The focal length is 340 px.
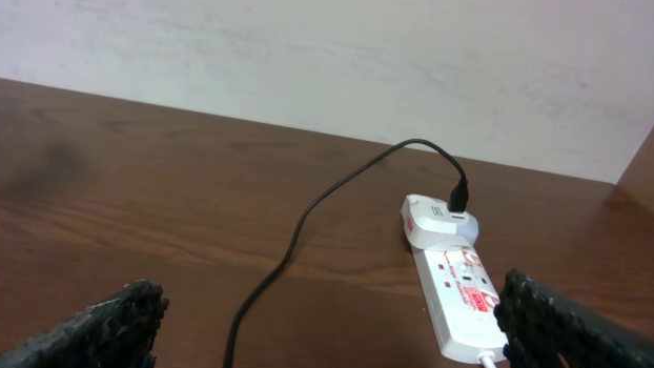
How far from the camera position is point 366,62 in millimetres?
557

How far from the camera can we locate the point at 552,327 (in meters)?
0.075

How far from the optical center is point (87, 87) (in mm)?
587

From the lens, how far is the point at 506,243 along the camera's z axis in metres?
0.422

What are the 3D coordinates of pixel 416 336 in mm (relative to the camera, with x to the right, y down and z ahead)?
(75, 127, 283)

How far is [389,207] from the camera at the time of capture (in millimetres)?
446

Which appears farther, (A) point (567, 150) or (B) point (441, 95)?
(A) point (567, 150)

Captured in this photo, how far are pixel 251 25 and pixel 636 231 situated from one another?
0.650m

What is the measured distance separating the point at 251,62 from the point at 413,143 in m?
0.319

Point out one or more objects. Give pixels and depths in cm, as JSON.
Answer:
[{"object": "pale wall", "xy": [324, 60], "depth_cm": 55.8}, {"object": "socket", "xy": [457, 297], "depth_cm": 29.8}]

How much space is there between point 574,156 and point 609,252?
25.4cm

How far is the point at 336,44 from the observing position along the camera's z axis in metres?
0.545

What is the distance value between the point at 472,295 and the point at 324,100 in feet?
1.318

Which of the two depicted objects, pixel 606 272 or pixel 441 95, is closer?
pixel 606 272

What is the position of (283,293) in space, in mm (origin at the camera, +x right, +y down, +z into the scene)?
(-38, 97, 299)

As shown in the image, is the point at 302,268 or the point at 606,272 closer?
the point at 302,268

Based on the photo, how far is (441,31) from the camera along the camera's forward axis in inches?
20.88

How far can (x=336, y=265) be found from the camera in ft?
1.113
